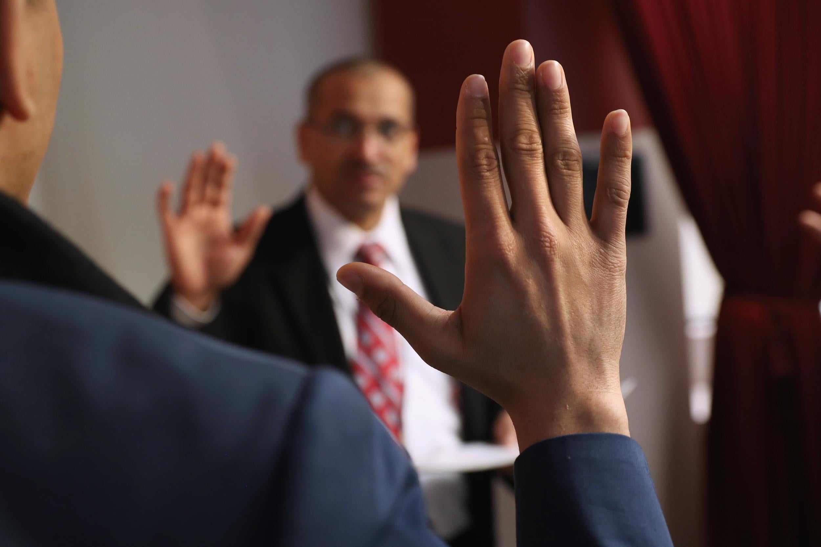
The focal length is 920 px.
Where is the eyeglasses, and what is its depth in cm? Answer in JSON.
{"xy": [360, 129], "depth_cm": 130.4}
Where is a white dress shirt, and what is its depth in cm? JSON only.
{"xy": [417, 374], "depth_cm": 121.9}
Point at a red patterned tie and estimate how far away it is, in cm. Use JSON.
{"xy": [378, 357], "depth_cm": 121.9}
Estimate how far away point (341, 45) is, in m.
1.576
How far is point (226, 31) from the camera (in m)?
1.499
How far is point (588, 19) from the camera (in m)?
1.363
